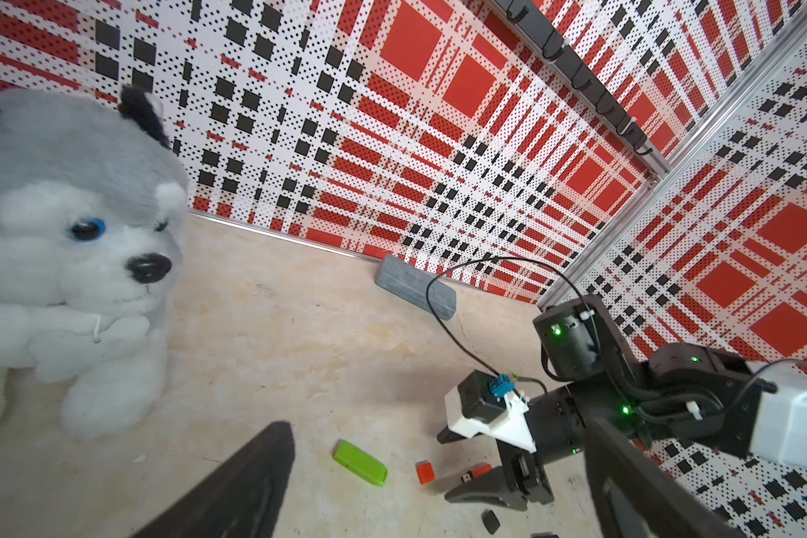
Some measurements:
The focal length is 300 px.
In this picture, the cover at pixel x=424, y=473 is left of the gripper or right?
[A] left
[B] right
A
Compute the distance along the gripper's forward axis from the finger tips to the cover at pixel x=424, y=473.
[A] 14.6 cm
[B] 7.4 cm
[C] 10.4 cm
A
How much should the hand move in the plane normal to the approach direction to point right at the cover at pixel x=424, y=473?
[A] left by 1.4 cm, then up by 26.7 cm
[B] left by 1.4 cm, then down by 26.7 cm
B
